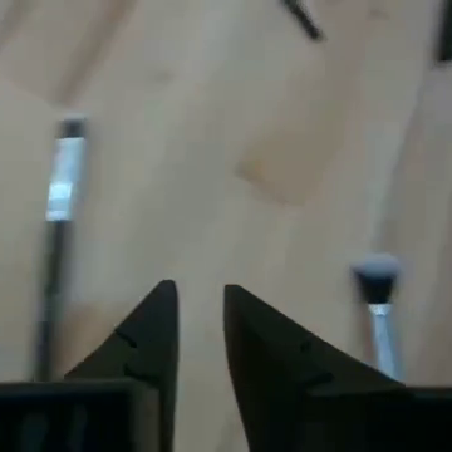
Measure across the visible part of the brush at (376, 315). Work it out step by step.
Real size: about 5.9 cm
Opposite edges: (375, 254), (377, 363)
Apparent size = sqrt((377 - 375)^2 + (363 - 254)^2) = 109 px
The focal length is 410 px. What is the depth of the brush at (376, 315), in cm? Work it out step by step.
Distance = focal length * real size / apparent size = 410 * 5.9 / 109 = 22.2 cm
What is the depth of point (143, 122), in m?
0.206
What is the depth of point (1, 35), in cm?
19.4
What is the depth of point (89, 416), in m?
0.036
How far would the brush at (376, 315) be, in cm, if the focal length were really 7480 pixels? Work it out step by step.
Distance = focal length * real size / apparent size = 7480 * 5.9 / 109 = 404.9 cm
